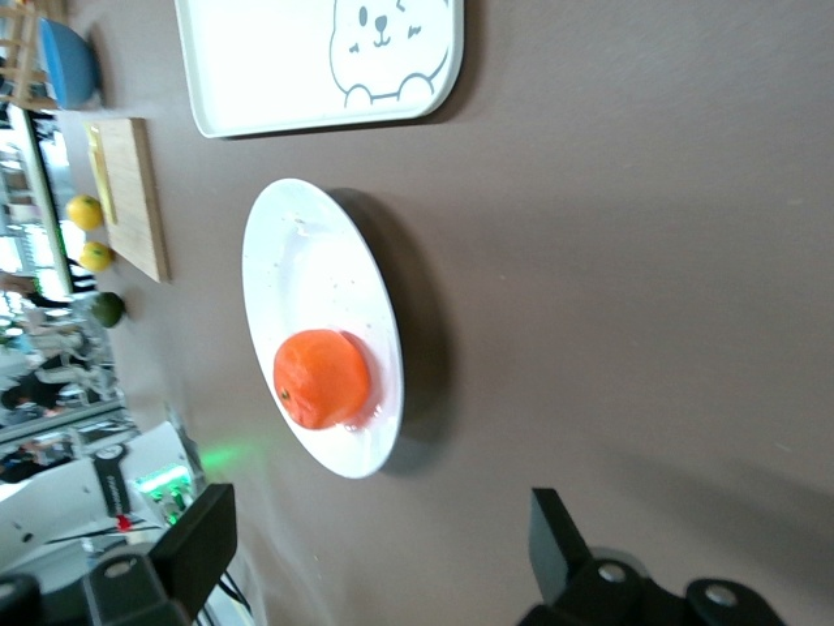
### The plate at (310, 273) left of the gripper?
yes

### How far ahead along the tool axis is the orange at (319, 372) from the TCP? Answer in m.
0.193 metres

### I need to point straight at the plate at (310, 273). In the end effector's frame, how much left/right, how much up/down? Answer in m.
0.077 metres to the left, then 0.065 metres up

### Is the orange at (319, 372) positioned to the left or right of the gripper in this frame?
left

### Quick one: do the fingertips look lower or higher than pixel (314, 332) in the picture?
lower

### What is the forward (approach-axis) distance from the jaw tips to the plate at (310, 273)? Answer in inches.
10.3 inches

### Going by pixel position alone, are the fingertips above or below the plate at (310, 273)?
below

